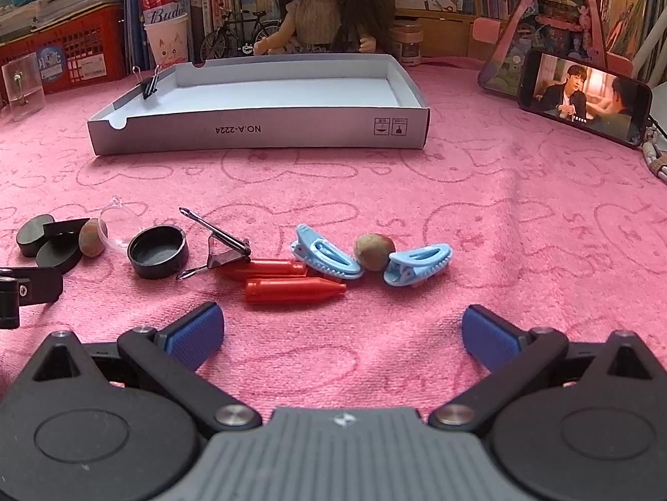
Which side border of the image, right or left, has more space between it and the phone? left
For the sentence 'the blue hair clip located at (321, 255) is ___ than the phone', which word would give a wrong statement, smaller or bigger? bigger
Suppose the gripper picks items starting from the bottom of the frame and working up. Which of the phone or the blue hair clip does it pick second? the phone
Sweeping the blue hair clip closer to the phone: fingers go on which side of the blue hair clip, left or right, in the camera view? left
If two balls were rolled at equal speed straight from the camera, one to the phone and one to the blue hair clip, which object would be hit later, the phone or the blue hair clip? the phone
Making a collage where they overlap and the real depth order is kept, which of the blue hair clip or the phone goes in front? the blue hair clip
